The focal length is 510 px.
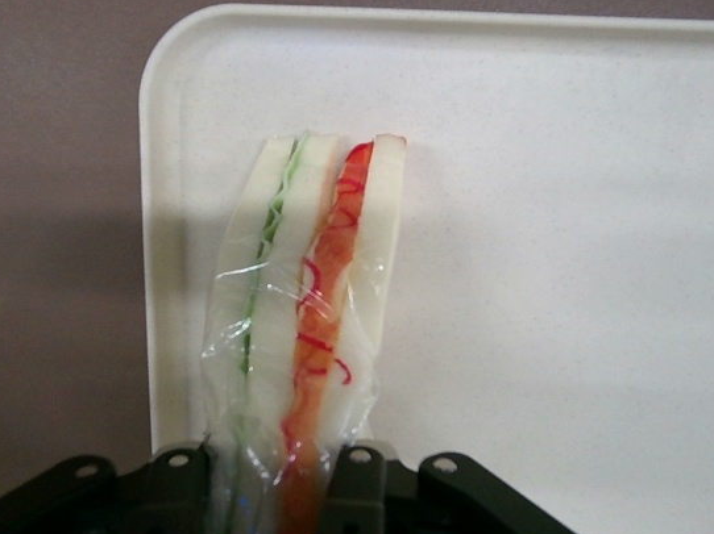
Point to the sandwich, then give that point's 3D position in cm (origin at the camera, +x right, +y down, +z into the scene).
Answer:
(306,312), at (-1.5, 1.3, 14.8)

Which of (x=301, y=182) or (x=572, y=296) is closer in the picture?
(x=301, y=182)

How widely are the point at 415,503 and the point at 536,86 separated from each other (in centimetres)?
14.7

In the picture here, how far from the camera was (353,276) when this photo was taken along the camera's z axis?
16.0 cm

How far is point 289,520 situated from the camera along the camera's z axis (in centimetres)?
9.0

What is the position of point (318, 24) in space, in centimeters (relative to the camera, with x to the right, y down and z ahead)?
(-1.4, -8.7, 18.0)

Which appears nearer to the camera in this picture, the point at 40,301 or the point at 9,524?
the point at 9,524

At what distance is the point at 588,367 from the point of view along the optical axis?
202mm

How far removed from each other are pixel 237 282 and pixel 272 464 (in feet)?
0.198

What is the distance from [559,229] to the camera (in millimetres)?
191

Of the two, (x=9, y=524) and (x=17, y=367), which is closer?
(x=9, y=524)

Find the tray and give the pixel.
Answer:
(584, 196)

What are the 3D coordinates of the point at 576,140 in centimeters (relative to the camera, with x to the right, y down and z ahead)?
(8.0, -4.6, 18.5)

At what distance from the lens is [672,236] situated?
0.625 ft

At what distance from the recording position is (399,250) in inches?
7.65

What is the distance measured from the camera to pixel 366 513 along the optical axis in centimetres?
9.3

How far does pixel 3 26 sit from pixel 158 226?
0.094m

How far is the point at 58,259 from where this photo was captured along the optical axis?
0.669 ft

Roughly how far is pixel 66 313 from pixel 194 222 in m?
0.069
